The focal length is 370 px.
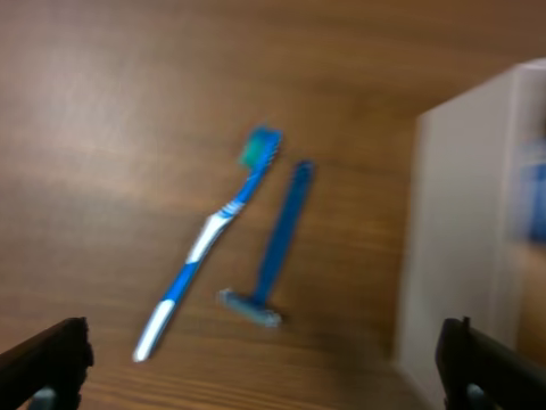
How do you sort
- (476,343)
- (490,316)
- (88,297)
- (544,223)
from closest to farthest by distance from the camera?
(476,343), (490,316), (544,223), (88,297)

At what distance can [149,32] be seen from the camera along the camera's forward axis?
0.26m

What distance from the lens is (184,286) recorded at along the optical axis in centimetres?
25.8

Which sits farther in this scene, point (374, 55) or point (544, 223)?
point (374, 55)

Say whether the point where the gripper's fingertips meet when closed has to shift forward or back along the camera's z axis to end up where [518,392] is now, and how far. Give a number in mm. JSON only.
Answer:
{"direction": "back", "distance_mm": 28}

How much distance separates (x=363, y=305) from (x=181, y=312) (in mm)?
131

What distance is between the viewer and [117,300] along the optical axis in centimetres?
26.0

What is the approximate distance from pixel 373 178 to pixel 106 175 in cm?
19.0

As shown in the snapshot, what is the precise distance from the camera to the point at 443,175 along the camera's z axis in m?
0.23

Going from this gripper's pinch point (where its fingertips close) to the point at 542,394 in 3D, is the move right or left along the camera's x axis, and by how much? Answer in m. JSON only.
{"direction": "right", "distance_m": 0.047}

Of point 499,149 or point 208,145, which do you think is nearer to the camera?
point 499,149

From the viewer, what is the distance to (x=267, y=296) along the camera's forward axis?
265 mm

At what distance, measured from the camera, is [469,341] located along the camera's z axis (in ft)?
0.27

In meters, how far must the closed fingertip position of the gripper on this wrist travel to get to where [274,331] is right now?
0.18

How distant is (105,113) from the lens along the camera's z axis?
258 mm

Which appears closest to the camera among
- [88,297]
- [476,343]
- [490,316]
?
[476,343]

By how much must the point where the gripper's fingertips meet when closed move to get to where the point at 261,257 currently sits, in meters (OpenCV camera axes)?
(-0.006, 0.004, 0.169)

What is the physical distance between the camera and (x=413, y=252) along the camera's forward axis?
0.26 m

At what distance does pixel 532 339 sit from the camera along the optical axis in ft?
0.89

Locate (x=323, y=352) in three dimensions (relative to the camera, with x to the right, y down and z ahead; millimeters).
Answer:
(37, 107, 268)

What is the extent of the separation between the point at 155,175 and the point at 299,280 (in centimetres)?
12.7

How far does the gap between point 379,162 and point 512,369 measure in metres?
0.21

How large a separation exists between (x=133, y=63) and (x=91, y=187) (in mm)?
93

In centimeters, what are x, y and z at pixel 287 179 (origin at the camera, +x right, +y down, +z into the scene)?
(1.0, -1.8, 26.4)

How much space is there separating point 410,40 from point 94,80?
226 millimetres

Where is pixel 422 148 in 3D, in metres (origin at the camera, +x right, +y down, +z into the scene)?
(0.108, -0.041, 0.267)
